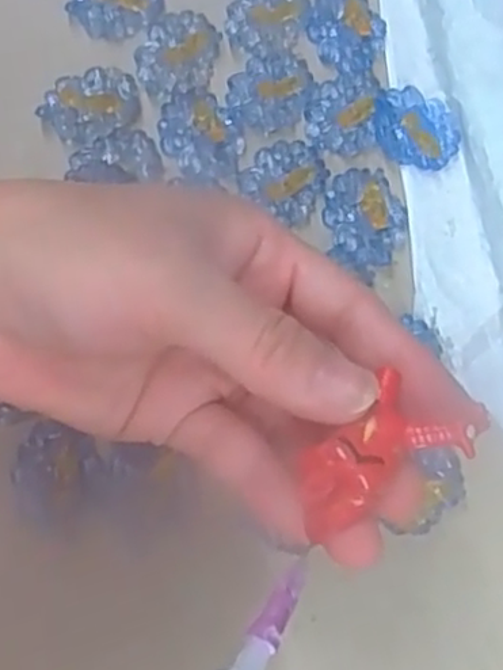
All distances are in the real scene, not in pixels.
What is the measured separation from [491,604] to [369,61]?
0.684ft

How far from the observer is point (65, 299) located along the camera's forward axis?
0.187 m

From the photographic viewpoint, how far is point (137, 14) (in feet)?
1.029

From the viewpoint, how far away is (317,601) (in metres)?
0.299

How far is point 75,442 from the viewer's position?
0.982ft

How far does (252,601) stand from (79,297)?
0.508 ft

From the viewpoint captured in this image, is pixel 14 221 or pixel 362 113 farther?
pixel 362 113

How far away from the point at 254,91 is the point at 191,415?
0.487 feet

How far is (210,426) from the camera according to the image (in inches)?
8.66

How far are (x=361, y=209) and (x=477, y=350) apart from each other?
7.0 cm

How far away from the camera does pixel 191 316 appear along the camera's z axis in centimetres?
18.8

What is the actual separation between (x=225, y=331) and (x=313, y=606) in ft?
0.475

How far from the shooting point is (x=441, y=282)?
1.017 ft

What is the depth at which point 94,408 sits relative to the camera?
0.220 metres

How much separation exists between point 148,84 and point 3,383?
155 mm

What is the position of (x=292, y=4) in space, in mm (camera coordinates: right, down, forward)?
(17, -137, 316)

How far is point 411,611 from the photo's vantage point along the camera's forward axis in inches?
11.73

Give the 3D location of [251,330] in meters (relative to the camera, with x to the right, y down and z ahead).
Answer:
(0.000, -0.002, 0.192)

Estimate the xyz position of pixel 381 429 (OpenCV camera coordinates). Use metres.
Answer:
(0.031, 0.021, 0.198)
